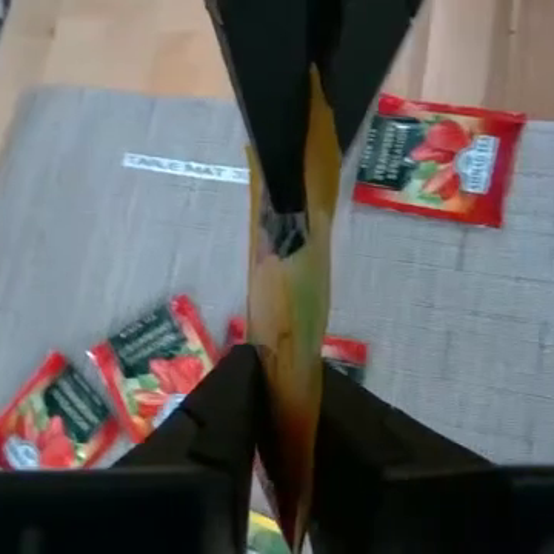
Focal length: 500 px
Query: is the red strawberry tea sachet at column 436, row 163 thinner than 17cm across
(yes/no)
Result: yes
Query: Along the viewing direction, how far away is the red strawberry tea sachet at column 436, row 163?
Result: Around 26.6cm.
